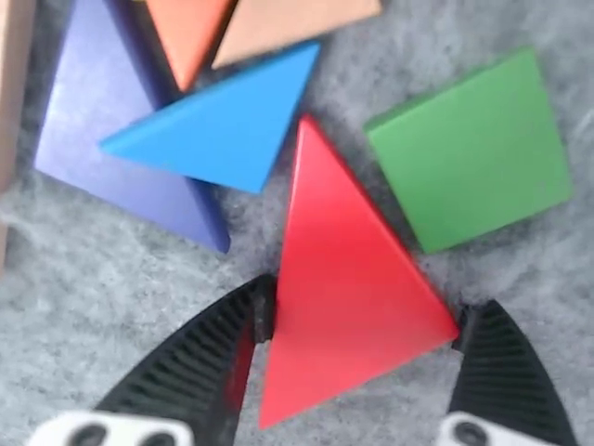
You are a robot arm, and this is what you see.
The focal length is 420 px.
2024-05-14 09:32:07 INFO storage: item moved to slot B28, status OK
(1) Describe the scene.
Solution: Several flat, colorful geometric pieces lie on a mottled grey surface. A red triangle sits between two black gripper fingers, with a green four-sided piece to its right. Blue, purple, orange and tan pieces are grouped toward the upper left.
(2) Compare the purple triangle seen at (x=82, y=117) with the grey worktop seen at (x=83, y=307): which one is closer to the camera? Tell me briefly.
Solution: The purple triangle, it seems.
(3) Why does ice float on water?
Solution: Ice floats because it is less dense than liquid water.
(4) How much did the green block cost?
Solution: Can't tell from the photo.
(5) is the camera less than 0.1m away from the blue triangle seen at (x=217, y=131)
(yes/no)
Solution: Yes.
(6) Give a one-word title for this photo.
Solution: Shapes
(7) Based on this photo, what's the distance between the blue triangle seen at (x=217, y=131) and the purple triangle seen at (x=82, y=117)? Tell me briefly.
Solution: Looks like 0.030m.
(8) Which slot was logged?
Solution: The item was moved to slot B28.
